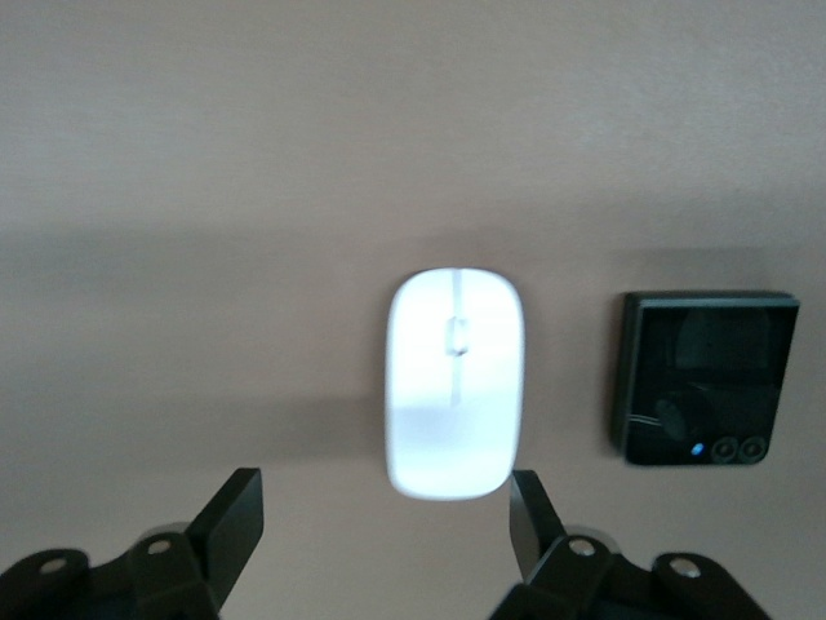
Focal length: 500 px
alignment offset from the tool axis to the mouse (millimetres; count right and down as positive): (+26, -36)
